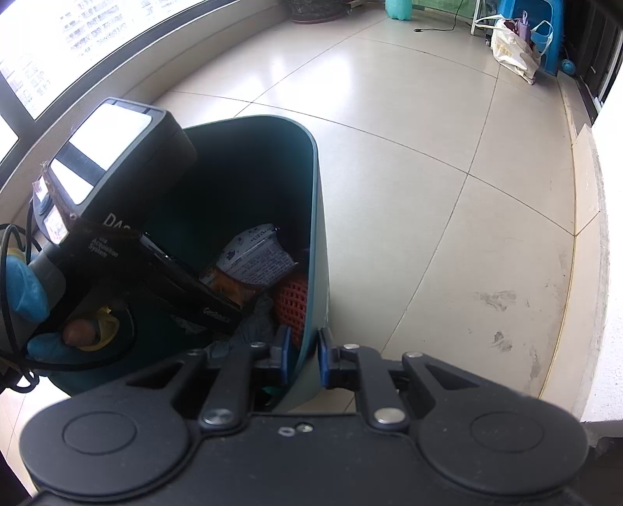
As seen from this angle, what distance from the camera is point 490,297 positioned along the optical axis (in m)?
0.39

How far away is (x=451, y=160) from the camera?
522 mm

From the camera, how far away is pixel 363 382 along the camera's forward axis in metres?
0.07

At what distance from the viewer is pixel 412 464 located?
0.137 ft

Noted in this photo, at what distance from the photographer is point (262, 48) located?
90.9 centimetres

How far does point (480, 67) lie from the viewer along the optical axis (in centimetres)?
72.0

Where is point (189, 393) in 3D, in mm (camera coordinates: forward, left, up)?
(69, 33, -35)

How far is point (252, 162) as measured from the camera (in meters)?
0.23

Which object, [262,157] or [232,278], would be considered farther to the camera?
[232,278]

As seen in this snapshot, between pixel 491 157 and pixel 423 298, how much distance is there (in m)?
0.39

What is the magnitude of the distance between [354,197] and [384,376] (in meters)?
0.46

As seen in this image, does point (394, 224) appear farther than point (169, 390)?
Yes

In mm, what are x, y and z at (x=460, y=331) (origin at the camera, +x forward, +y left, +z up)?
(375, -222, -97)

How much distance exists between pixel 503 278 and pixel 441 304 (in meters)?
0.13

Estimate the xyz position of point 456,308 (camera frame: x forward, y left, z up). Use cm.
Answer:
(39.2, -22.3, -6.4)

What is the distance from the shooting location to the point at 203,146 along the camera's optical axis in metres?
0.21

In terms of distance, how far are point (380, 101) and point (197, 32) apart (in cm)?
84.7

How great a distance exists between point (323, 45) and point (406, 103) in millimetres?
507

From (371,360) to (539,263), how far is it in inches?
19.77

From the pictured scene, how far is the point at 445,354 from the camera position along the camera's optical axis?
1.196ft

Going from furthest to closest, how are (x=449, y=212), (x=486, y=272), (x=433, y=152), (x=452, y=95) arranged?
(x=452, y=95) > (x=433, y=152) > (x=449, y=212) > (x=486, y=272)

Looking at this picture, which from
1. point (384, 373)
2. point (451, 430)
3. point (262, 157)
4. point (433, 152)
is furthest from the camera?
point (433, 152)

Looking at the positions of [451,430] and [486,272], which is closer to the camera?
[451,430]
